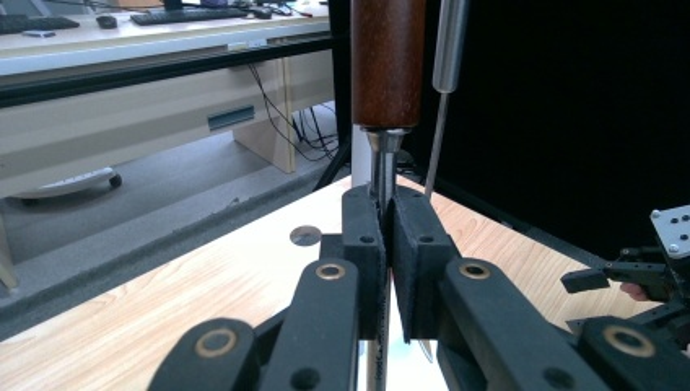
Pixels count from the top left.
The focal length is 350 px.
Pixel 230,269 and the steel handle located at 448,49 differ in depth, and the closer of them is the steel handle located at 448,49.
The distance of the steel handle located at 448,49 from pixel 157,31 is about one hundred thirty-two centimetres.
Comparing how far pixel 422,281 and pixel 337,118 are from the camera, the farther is pixel 337,118.
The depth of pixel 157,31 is one hundred twenty centimetres.
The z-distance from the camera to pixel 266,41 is one hundred forty centimetres.
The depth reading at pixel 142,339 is thirty-nine centimetres.
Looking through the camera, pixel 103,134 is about one hundred twenty centimetres away.
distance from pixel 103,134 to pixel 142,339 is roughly one hundred seven centimetres
